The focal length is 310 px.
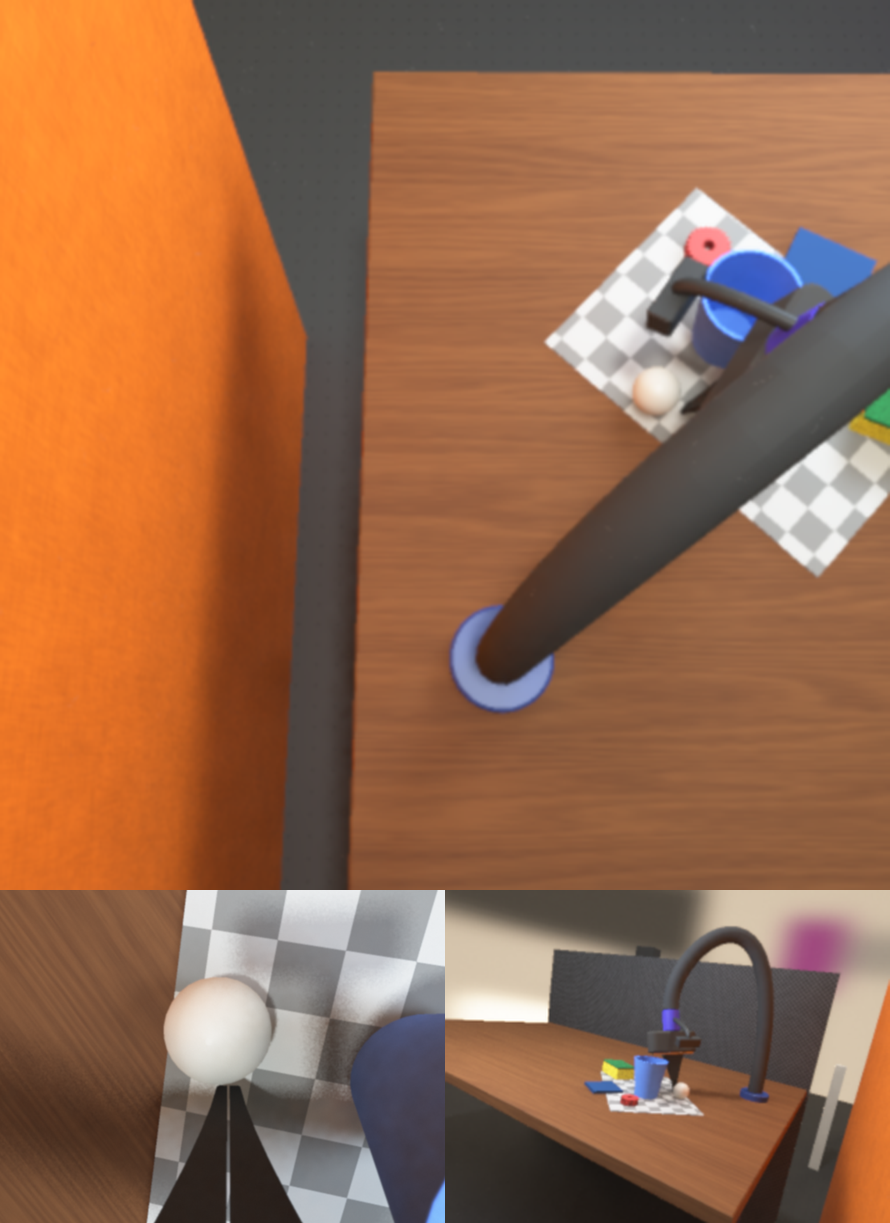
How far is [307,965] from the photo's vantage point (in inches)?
5.46

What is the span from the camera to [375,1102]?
100 millimetres

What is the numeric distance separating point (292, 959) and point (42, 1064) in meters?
0.142

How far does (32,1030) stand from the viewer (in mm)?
167

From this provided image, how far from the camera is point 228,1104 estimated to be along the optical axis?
16.0 centimetres

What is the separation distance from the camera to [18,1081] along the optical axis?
175 mm

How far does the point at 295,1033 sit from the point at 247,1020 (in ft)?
0.148

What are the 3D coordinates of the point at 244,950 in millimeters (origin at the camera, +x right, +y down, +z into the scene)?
(10, -48, 141)

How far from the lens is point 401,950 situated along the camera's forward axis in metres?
0.132

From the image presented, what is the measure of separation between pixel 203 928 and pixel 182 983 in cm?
2.7

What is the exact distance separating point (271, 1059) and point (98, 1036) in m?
0.090

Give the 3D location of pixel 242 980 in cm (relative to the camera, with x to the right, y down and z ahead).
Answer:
(0.9, -3.6, 14.4)

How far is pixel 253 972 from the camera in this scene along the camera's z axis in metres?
0.143

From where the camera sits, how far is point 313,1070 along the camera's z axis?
15.0 centimetres

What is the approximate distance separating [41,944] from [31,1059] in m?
0.061

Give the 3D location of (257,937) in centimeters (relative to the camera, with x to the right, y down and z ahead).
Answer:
(1.6, -5.3, 13.9)

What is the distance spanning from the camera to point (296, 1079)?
15.3 cm
